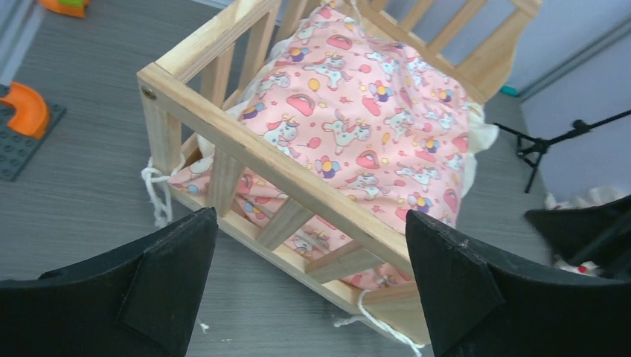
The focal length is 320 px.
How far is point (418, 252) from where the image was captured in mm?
131

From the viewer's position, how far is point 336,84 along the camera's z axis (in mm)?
404

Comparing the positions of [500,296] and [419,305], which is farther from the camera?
[419,305]

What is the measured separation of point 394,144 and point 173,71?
0.31m

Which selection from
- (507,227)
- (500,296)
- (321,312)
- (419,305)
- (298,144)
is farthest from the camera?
(507,227)

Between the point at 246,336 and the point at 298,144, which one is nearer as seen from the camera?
the point at 298,144

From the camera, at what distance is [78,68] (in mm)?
515

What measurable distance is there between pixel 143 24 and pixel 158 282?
2.115 feet

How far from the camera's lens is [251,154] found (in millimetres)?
233

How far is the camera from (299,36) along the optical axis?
0.44 m

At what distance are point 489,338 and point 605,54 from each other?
39.34 inches

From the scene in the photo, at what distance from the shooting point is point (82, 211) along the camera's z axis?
1.444 feet

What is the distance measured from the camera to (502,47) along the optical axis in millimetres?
578

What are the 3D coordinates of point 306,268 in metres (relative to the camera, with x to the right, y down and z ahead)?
(-0.011, 0.107, 0.389)

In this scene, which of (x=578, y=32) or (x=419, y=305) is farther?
(x=578, y=32)

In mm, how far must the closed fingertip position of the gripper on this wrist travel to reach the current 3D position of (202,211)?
48

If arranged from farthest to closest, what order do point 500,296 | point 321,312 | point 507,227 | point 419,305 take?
point 507,227 → point 321,312 → point 419,305 → point 500,296

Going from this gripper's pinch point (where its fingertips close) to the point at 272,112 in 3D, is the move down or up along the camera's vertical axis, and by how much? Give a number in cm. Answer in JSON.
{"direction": "up", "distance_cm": 9.3}

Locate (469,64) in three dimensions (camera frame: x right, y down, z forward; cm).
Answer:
(30.3, -22.9, 62.8)

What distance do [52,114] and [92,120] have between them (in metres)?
0.05

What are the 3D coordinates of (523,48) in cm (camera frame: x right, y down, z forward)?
(51.8, -32.8, 79.1)

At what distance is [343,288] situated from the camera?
399 millimetres

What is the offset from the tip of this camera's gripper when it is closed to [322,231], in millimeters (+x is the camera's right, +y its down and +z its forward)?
(11, 45, 247)

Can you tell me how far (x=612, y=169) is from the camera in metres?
0.71

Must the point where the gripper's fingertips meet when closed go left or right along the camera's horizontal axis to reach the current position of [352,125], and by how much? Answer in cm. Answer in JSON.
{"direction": "right", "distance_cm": 4.9}

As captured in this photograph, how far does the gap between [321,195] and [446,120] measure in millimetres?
333

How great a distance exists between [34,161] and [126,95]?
0.16 meters
